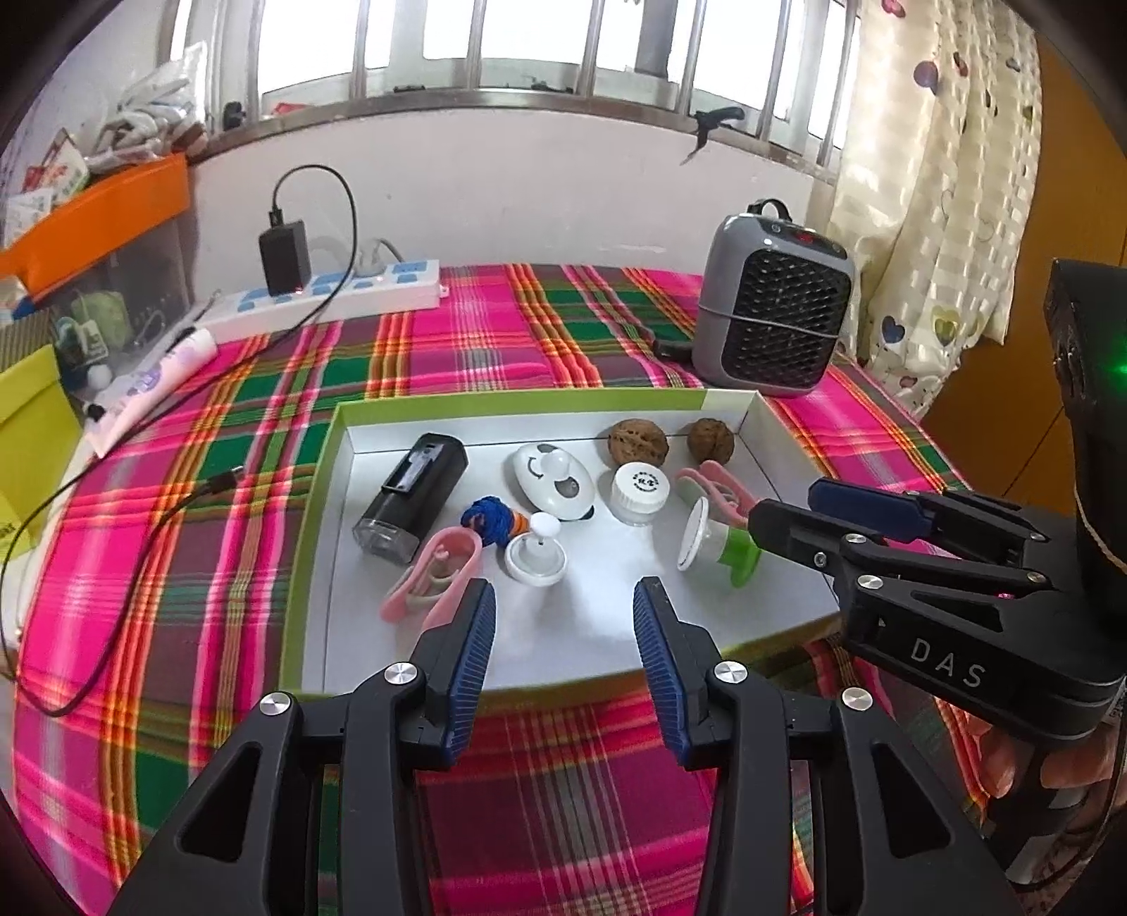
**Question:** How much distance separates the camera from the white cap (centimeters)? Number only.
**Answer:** 19.5

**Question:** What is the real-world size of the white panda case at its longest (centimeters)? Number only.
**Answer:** 4.4

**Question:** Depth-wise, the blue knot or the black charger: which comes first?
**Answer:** blue knot

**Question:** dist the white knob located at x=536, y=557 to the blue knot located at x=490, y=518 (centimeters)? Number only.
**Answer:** 2.5

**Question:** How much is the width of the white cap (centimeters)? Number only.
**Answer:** 2.6

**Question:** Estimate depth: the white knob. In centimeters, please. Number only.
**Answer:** 17.6

